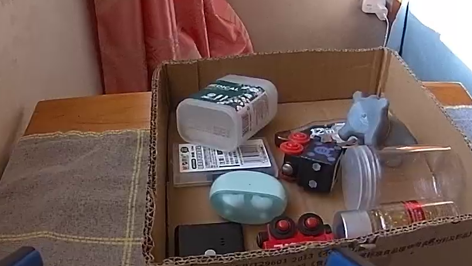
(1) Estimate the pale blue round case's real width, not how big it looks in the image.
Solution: 4.1 cm
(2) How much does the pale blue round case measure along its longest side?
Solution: 5.8 cm
